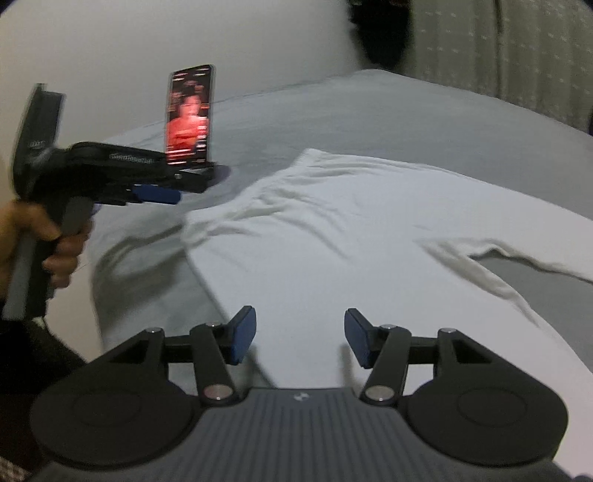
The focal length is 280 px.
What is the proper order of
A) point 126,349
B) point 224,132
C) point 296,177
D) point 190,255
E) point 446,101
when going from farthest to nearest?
1. point 446,101
2. point 224,132
3. point 296,177
4. point 190,255
5. point 126,349

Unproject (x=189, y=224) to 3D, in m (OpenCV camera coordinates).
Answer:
(-0.123, -0.024, 0.297)

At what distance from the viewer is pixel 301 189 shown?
0.33 meters

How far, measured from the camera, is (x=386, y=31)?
171.7cm

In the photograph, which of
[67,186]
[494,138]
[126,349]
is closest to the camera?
[126,349]

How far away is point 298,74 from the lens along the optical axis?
1804 mm

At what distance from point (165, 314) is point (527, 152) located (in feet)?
2.20

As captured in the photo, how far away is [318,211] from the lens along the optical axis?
0.29 metres

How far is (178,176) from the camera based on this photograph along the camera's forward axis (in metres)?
0.21

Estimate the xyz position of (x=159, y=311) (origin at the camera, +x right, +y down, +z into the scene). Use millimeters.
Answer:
(-117, 55, 207)

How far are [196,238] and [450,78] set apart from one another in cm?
247.9

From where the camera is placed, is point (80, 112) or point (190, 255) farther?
point (80, 112)

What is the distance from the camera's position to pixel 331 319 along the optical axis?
0.19 metres

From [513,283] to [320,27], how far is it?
7.646ft

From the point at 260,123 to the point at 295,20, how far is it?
5.414 feet

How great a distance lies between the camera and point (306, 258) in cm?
23.8

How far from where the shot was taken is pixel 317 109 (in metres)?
0.68

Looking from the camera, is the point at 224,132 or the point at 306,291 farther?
the point at 224,132

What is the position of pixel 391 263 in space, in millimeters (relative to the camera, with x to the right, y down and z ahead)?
(77, 15, 220)

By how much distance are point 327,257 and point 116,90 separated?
1.59 meters

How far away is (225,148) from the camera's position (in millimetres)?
509

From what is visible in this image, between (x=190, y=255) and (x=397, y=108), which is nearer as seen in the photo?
(x=190, y=255)

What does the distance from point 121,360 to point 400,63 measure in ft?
8.96
